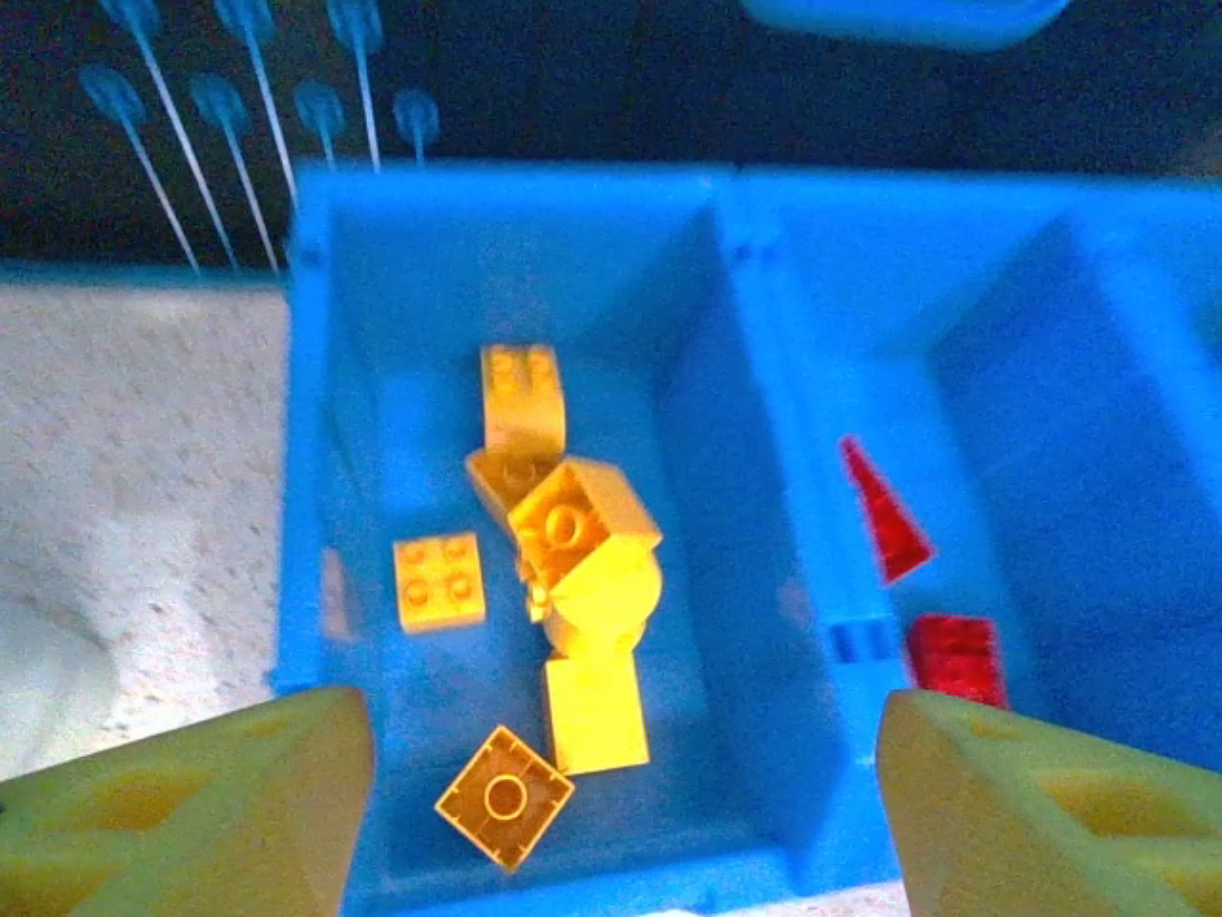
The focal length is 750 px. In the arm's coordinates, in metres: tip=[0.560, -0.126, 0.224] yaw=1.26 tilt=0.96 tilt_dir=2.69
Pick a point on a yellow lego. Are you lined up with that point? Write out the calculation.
Yellow lego: pixel (506, 793)
Going straight down, the gripper lands at: (522, 795)
Error right in the picture ≈ -0.005 m
Error up in the picture ≈ 0.000 m
Picture right, in the arm's axes = (cos(yaw), sin(yaw)) = (cos(1.26), sin(1.26)) = (0.306, 0.952)
Picture up, in the arm's axes = (-sin(yaw), cos(yaw)) = (-0.952, 0.306)
Move = error right * picture right + error up * picture up = -0.005 * (0.306, 0.952) + 0.000 * (-0.952, 0.306) = (-0.002, -0.005) m
New position = tip + move = (0.560, -0.126) + (-0.002, -0.005) = (0.558, -0.131) m
Length of the move = sqrt((-0.002)^2 + (-0.005)^2) = 0.005 m
Lined up (within 0.02 m)? 0.005 < 0.02, so yes
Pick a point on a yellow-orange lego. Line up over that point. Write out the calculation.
Yellow-orange lego: pixel (524, 396)
Going straight down, the gripper lands at: (522, 795)
Error right in the picture ≈ -0.010 m
Error up in the picture ≈ 0.148 m
Picture right, in the arm's axes = (cos(yaw), sin(yaw)) = (cos(1.26), sin(1.26)) = (0.306, 0.952)
Picture up, in the arm's axes = (-sin(yaw), cos(yaw)) = (-0.952, 0.306)
Move = error right * picture right + error up * picture up = -0.010 * (0.306, 0.952) + 0.148 * (-0.952, 0.306) = (-0.144, 0.036) m
New position = tip + move = (0.560, -0.126) + (-0.144, 0.036) = (0.416, -0.090) m
Length of the move = sqrt((-0.144)^2 + 0.036^2) = 0.148 m
Lined up before moving (within 0.02 m)? 0.148 >= 0.02, so no
